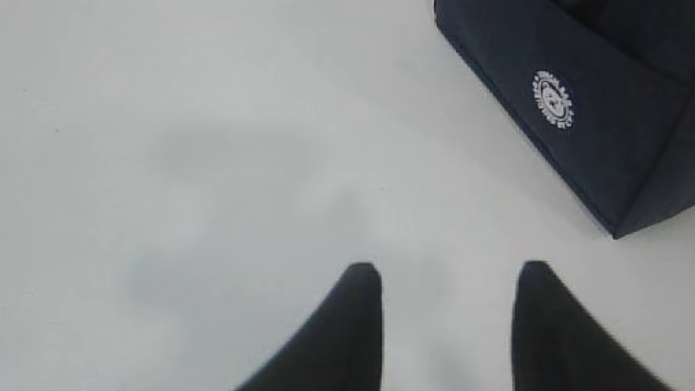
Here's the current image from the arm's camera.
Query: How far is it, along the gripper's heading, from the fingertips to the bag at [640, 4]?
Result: The bag at [640, 4] lies ahead of the gripper tips, along the gripper axis, by 197 mm.
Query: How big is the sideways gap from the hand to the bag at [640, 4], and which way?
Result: The off-center distance of the bag at [640, 4] from the gripper centerline is 86 mm to the right.
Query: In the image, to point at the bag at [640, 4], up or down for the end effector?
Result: To line up on the bag at [640, 4], the camera view shows the gripper should go up.
